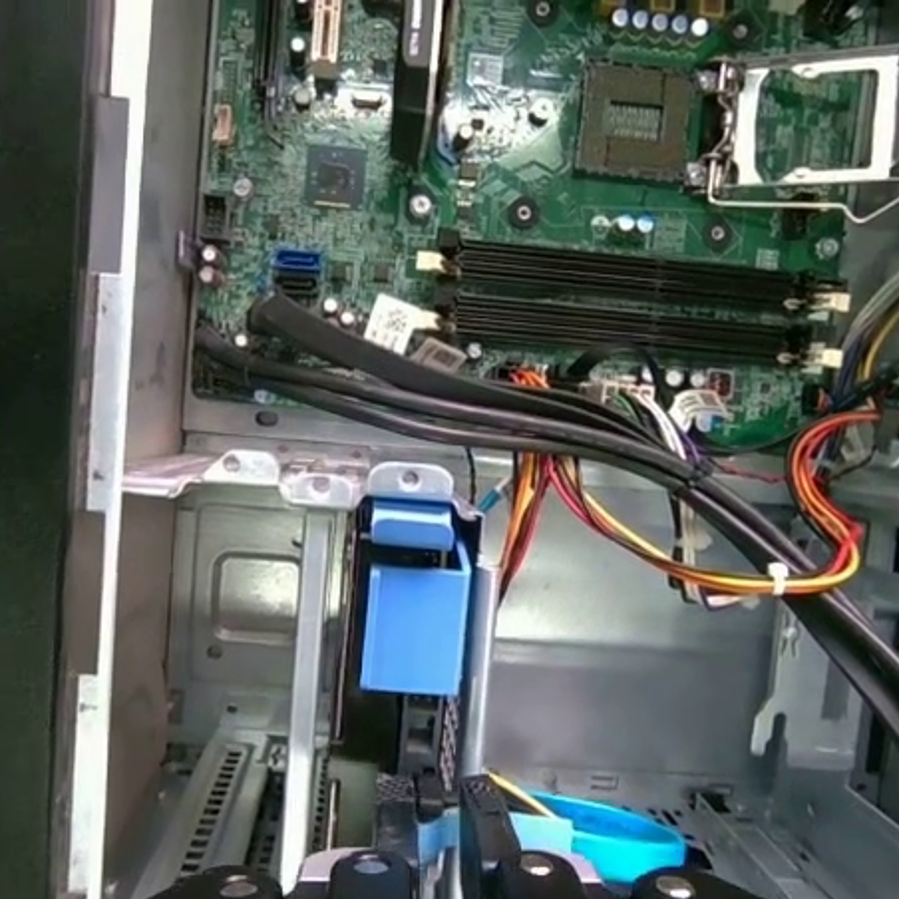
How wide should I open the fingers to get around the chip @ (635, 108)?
4.1 centimeters
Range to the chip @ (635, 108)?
29.2 centimeters
